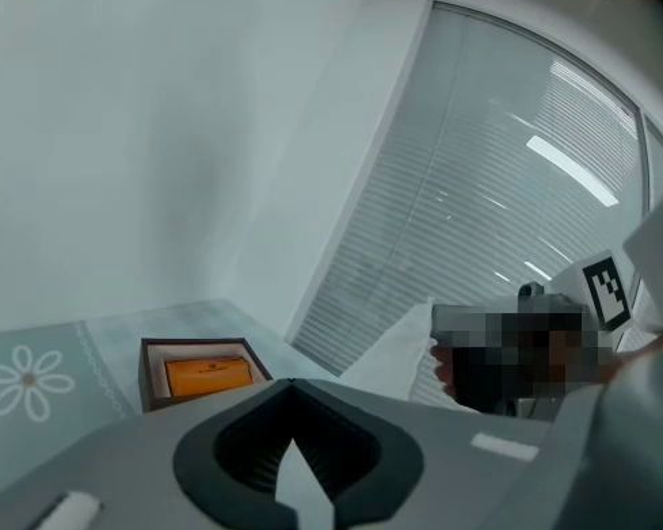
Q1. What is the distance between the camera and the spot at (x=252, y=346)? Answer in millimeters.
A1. 515 mm

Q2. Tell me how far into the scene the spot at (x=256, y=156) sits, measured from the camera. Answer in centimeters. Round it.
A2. 57 cm

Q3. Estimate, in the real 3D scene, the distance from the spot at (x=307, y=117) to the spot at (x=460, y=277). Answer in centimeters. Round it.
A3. 73 cm

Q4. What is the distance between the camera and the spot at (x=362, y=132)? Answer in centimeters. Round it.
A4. 63 cm

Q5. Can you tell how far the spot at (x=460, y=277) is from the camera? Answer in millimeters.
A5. 564 mm

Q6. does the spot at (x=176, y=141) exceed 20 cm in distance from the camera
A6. Yes

